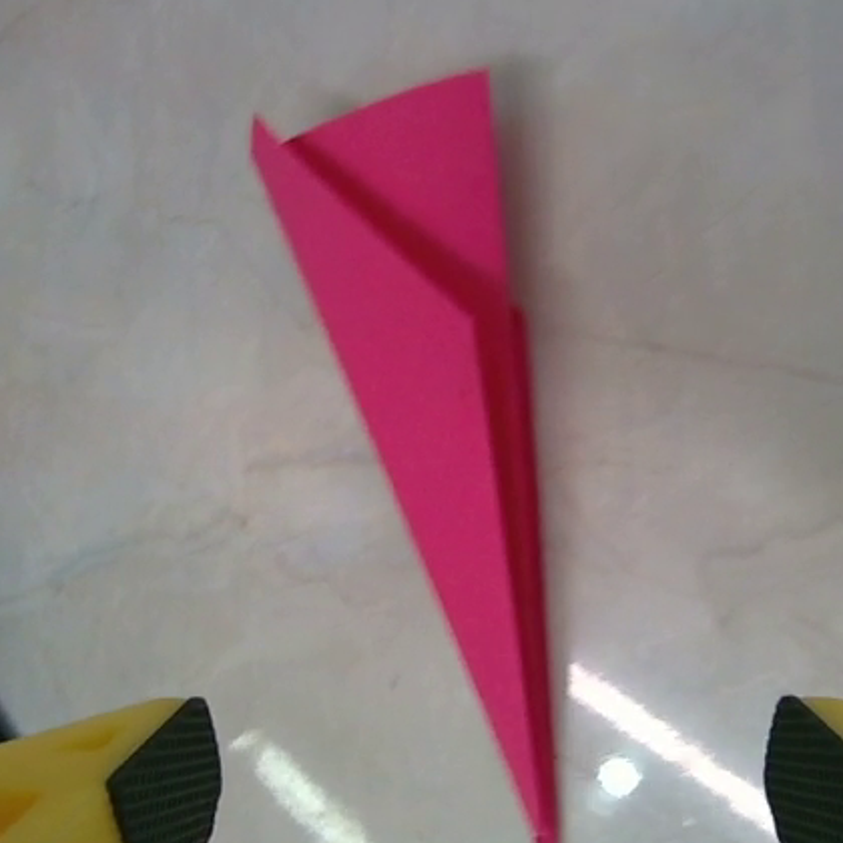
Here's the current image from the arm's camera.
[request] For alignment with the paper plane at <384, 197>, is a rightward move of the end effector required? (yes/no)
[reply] no
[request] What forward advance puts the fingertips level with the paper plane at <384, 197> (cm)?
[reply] 14.6
